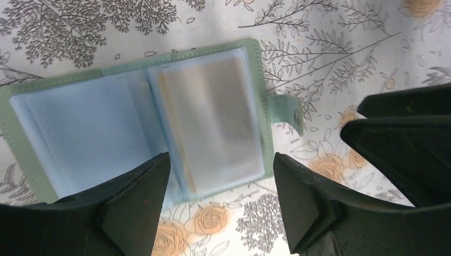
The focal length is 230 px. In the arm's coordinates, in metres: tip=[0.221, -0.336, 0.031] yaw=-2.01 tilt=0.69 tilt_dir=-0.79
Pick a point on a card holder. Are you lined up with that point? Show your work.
Card holder: at (181, 103)
Where the gripper would land if it went straight down: (217, 151)
Error right in the picture ≈ -0.024 m
Error up in the picture ≈ 0.035 m
Picture right, in the arm's axes = (cos(yaw), sin(yaw)) = (cos(-2.01), sin(-2.01)) = (-0.425, -0.905)
Picture up, in the arm's axes = (-sin(yaw), cos(yaw)) = (0.905, -0.425)
Move = error right × picture right + error up × picture up = -0.024 × (-0.425, -0.905) + 0.035 × (0.905, -0.425) = (0.042, 0.007) m
New position = tip + move = (0.221, -0.336) + (0.042, 0.007) = (0.263, -0.329) m
Length of the move = √(0.042² + 0.007²) = 0.043 m
Lined up (within 0.02 m)? 0.043 ≥ 0.02, so no
